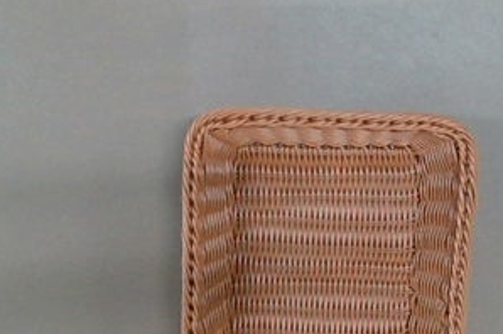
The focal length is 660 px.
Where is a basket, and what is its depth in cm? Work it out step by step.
Pixel: (328, 221)
Edges: (184, 298), (464, 303)
Size in pixels = sqrt((464 - 184)^2 + (303 - 298)^2) = 280 px
Real size ≈ 23.8 cm
Depth = focal length * real size / size in pixels = 660 * 23.8 / 280 = 56.1 cm
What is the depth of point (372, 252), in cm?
60.5
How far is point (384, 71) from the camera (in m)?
0.583
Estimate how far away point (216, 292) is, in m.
0.582
